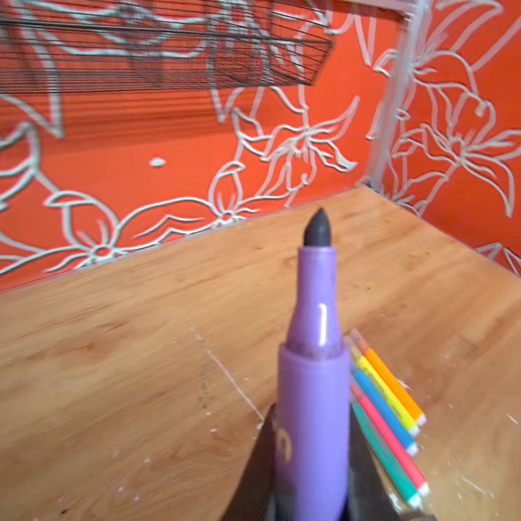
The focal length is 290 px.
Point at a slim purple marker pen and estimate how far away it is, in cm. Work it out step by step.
Location: (312, 367)
Opposite edges: (278, 364), (349, 364)
Size in the image = 349 - 278 = 71 px
True size: about 1.4 cm
Distance from the camera = focal length * true size / size in the image = 290 * 1.4 / 71 = 5.7 cm
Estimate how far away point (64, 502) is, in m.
0.260
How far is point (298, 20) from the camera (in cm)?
52.0
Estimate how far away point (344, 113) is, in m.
0.702
